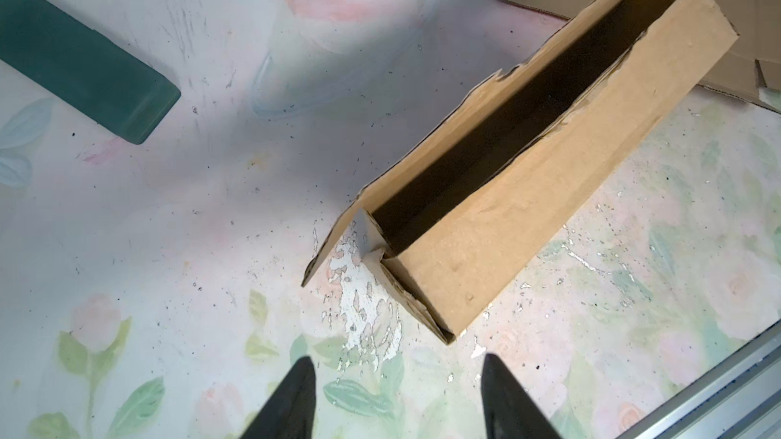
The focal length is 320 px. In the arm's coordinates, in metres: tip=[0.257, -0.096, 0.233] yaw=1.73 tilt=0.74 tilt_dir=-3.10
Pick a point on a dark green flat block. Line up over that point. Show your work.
Dark green flat block: pixel (70, 62)
Spot straight below the gripper: (366, 305)
Gap right in the picture ≈ -0.288 m
Gap up in the picture ≈ 0.212 m
Picture right, in the arm's axes = (cos(yaw), sin(yaw)) = (cos(1.73), sin(1.73)) = (-0.159, 0.987)
Picture up, in the arm's axes = (-sin(yaw), cos(yaw)) = (-0.987, -0.159)
Move = gap right × picture right + gap up × picture up = -0.288 × (-0.159, 0.987) + 0.212 × (-0.987, -0.159) = (-0.163, -0.318) m
New position = tip + move = (0.257, -0.096) + (-0.163, -0.318) = (0.094, -0.414) m
Distance to move = √((-0.163)² + (-0.318)²) = 0.357 m
Lined up to begin with (within 0.02 m)? 0.357 ≥ 0.02, so no
